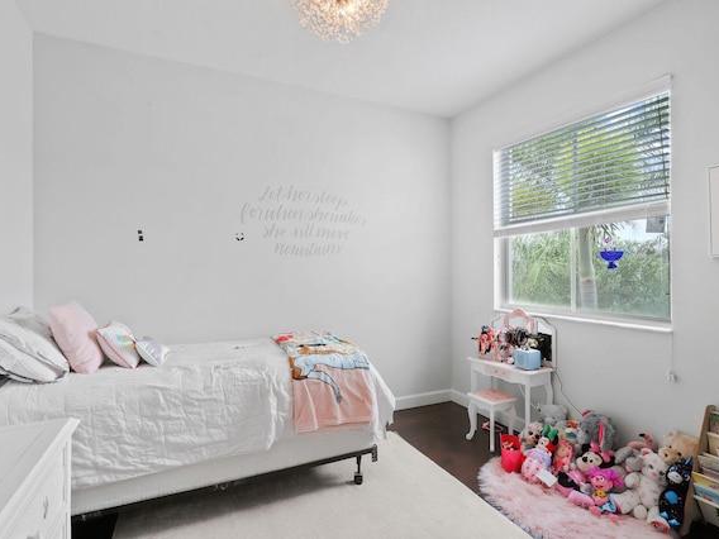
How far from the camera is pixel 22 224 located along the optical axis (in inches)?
90.0

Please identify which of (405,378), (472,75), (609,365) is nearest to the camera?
(609,365)

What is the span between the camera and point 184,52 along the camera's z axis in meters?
2.71

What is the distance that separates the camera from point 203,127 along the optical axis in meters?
2.92

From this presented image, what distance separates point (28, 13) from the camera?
2.30 m

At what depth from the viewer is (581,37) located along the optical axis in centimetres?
253

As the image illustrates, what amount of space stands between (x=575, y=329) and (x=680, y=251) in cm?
79

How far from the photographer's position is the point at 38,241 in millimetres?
2489

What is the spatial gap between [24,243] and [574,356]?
351 cm

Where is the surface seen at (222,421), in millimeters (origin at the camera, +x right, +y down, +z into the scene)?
(-683, 759, 1983)

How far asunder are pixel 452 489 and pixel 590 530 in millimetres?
686

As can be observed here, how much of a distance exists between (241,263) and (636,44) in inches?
115

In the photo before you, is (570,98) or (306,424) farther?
(570,98)

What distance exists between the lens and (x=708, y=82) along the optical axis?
203 centimetres

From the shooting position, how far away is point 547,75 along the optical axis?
2.89 m

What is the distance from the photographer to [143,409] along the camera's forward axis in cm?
184

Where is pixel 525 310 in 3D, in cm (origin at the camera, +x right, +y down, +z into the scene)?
(131, 32, 314)

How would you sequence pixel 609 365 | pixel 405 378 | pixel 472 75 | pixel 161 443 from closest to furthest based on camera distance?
pixel 161 443
pixel 609 365
pixel 472 75
pixel 405 378

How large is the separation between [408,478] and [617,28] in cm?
301

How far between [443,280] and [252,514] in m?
2.53

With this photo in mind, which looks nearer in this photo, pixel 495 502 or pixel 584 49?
pixel 495 502

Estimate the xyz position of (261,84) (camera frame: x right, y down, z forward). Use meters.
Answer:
(-0.76, -1.44, 3.09)
